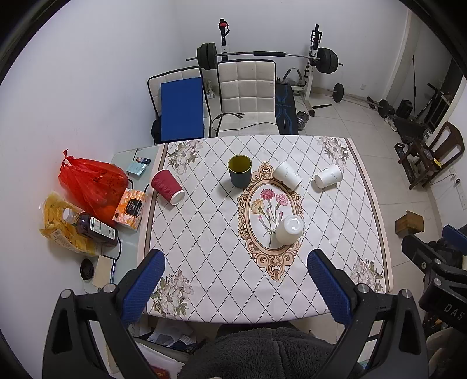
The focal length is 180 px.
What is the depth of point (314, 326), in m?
0.89
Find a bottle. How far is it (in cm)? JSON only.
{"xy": [88, 225], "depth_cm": 40.5}
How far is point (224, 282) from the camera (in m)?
0.47
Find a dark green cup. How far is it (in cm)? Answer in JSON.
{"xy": [239, 165], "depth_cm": 55.6}
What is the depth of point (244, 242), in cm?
52.0
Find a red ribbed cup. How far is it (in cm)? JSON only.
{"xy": [164, 183], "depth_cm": 55.3}
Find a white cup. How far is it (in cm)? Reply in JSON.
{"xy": [284, 173], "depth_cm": 55.4}
